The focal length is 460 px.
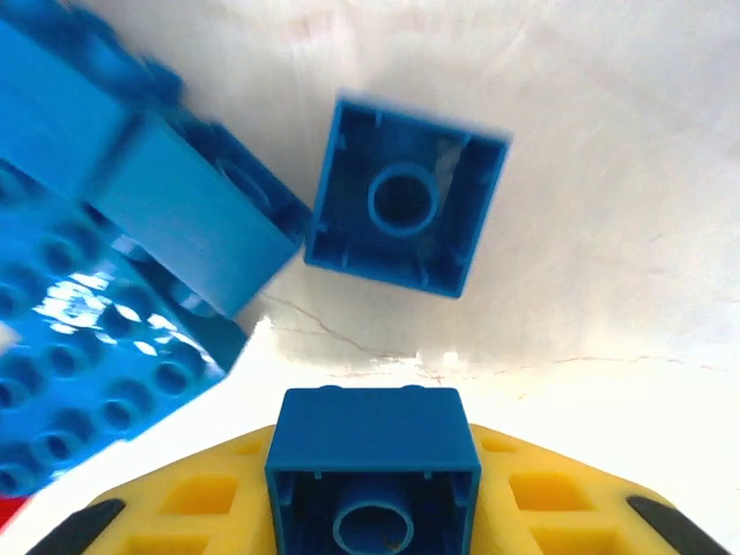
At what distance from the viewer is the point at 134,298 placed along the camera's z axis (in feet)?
0.301

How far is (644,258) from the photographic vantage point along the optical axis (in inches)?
4.31

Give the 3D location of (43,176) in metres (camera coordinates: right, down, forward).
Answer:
(-0.053, -0.017, 0.074)

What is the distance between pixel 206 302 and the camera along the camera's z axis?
0.089 metres

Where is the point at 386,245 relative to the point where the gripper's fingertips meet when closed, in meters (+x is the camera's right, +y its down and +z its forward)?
(0.003, -0.043, 0.010)

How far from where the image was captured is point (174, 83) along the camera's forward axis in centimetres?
8.8

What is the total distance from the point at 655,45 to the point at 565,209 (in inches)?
1.48

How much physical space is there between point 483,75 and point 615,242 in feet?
0.165

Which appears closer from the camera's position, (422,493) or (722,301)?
(422,493)

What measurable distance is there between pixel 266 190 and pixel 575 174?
0.070 metres

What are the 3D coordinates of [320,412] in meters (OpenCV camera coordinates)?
(-0.008, 0.023, 0.079)

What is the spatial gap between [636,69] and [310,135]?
0.072m

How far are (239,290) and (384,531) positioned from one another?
0.048 metres

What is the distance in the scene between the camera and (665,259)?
0.110 meters

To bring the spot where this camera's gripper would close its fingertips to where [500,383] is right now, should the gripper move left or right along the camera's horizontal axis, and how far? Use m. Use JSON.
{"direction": "right", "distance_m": 0.034}

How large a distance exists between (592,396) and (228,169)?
0.353 ft

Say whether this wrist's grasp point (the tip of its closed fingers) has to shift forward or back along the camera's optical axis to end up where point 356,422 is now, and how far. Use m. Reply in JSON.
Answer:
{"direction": "back", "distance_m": 0.017}

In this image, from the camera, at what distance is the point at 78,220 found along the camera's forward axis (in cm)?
8.7

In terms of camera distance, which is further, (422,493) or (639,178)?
(639,178)

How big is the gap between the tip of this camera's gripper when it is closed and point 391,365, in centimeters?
2.9

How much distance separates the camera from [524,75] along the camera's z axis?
0.097 m

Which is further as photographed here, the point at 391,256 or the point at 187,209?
the point at 391,256

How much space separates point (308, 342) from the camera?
0.117 m

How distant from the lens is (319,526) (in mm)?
80

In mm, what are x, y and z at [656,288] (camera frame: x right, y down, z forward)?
(72, 2, 112)
